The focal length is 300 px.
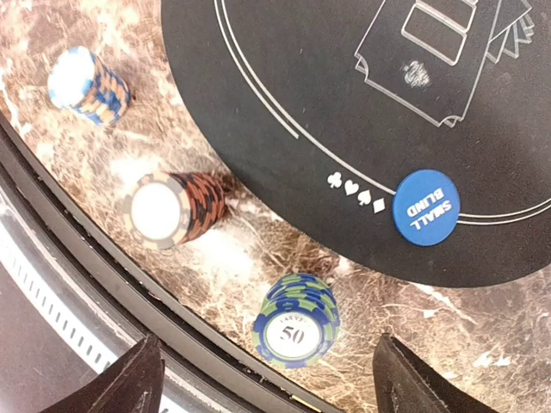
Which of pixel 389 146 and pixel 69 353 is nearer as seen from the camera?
pixel 389 146

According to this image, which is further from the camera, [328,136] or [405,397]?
[328,136]

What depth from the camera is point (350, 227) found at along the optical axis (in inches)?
7.08

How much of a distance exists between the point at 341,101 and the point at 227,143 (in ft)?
0.26

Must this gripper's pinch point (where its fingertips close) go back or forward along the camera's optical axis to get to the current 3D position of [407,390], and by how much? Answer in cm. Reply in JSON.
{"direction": "back", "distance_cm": 2.7}

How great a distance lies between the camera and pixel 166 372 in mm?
202

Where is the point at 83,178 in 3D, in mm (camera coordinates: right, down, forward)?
(-148, -23, 205)

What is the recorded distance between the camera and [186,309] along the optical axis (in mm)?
199

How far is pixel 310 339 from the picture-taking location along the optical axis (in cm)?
13.2

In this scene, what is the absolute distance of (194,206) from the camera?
14.4 centimetres

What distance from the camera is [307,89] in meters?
0.18

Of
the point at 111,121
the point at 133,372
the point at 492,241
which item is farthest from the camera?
the point at 111,121

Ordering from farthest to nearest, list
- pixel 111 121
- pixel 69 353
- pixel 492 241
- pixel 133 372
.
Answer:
pixel 69 353, pixel 111 121, pixel 492 241, pixel 133 372

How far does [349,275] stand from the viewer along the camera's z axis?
0.603 feet

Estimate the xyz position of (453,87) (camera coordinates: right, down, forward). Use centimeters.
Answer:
(12.9, -8.3, 16.5)

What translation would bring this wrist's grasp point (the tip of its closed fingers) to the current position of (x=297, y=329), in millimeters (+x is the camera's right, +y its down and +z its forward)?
(14, 7, 40)

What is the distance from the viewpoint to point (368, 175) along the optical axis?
177 millimetres

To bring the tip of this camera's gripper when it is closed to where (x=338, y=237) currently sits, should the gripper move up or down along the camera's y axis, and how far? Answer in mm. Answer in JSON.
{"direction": "up", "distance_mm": 33}

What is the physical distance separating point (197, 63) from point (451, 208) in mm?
198

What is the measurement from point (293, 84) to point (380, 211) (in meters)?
0.10

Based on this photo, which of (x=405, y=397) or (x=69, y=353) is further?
(x=69, y=353)

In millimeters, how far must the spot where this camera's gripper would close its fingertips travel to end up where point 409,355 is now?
47

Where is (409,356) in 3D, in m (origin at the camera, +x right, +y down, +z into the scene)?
(0.043, 0.045, 0.074)

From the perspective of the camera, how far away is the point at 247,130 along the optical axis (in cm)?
18.4

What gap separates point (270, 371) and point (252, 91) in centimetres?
19.7

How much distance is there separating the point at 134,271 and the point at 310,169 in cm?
14.7

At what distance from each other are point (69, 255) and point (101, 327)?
67 millimetres
